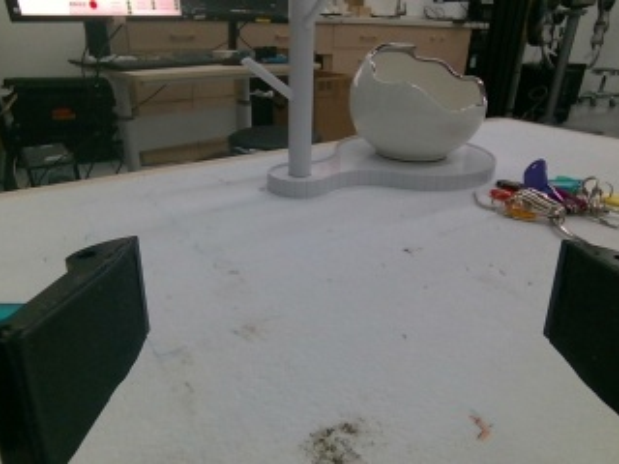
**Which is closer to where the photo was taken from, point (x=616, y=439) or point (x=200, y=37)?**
point (x=616, y=439)

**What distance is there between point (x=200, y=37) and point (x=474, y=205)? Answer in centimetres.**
223.5

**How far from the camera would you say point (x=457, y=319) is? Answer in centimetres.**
21.2

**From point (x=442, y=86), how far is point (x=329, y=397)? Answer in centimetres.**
39.4

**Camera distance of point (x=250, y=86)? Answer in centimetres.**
196.8

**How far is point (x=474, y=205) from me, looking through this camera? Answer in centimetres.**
35.4

